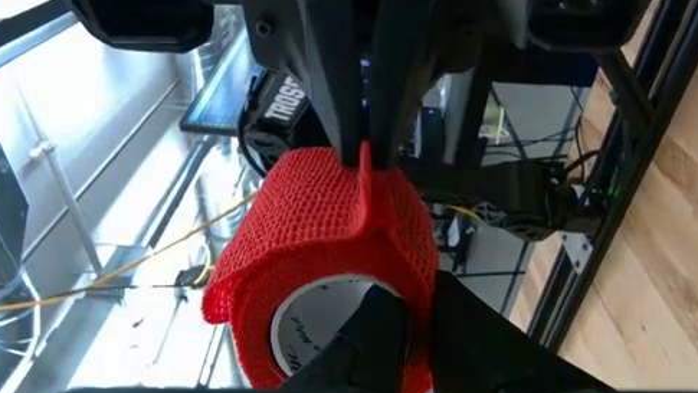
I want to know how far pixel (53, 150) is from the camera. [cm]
302 cm

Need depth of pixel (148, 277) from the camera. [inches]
149 in

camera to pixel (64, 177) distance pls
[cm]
309 cm

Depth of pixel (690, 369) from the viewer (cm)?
42 cm

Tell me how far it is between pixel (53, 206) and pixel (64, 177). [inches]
8 in

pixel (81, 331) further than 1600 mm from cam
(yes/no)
yes

